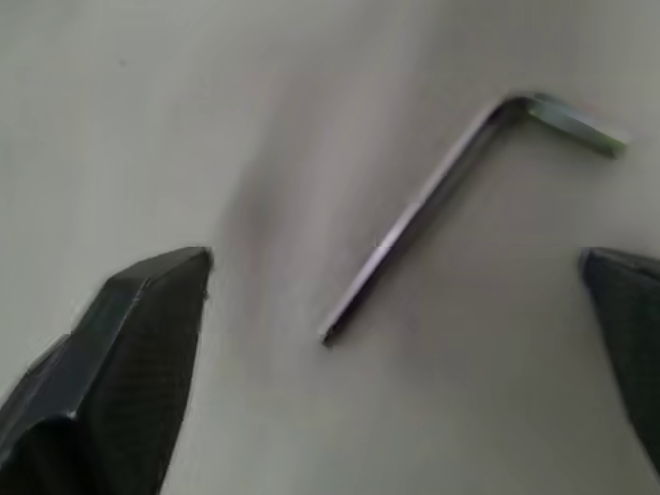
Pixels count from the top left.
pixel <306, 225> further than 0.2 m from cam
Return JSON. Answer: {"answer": false}
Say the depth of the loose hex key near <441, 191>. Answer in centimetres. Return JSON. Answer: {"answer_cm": 11.0}
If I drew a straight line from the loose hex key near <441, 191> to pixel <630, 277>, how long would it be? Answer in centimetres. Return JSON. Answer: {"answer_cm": 4.0}
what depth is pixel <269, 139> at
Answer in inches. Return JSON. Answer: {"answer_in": 5.0}
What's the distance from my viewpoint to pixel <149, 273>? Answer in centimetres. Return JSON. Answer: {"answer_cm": 7.7}
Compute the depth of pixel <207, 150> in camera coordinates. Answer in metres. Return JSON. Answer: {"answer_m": 0.132}
